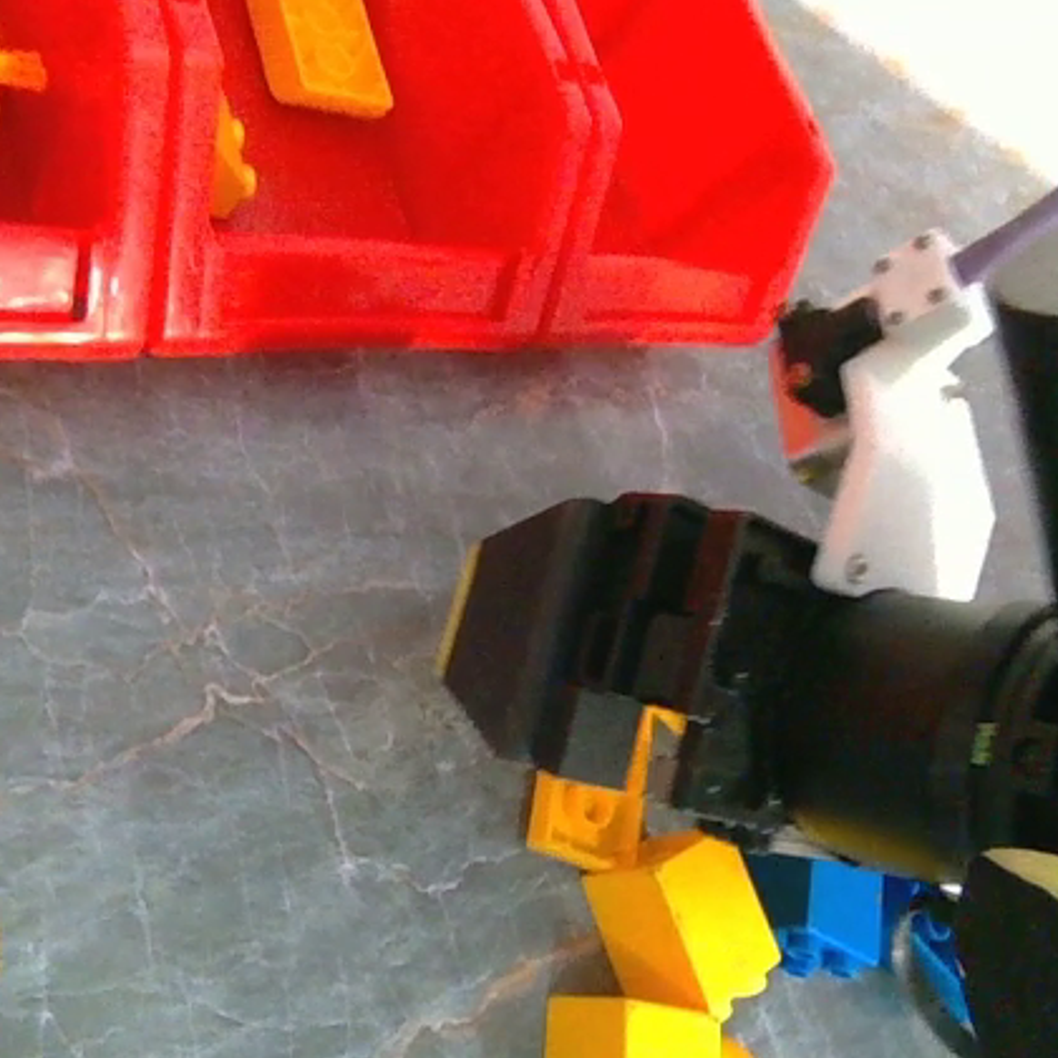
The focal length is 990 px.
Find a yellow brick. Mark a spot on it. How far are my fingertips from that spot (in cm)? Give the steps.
Where the fingertips would meet: pixel (466, 908), depth ≈ 9.4 cm
Yellow brick: pixel (686, 935), depth ≈ 25.4 cm
Ahead = object depth - fingertip depth = 25.4 - 9.4 = 16.0 cm
Right of the fingertips ≈ 5.9 cm
Down from the fingertips ≈ 6.7 cm
Straight-line distance = √(ahead² + right² + down²) = √(16.0² + 5.9² + 6.7²) = 18.3 cm
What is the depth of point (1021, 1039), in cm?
8.4
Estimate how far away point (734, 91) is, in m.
0.361
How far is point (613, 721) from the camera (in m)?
0.211
